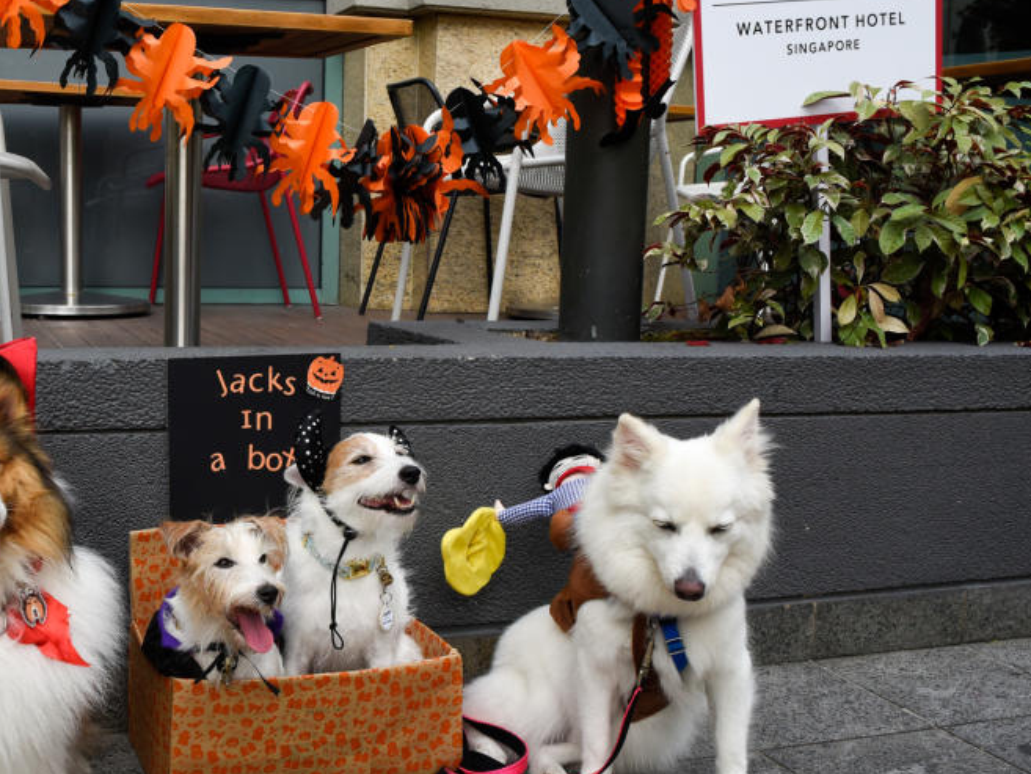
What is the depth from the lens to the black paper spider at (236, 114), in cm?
332.2
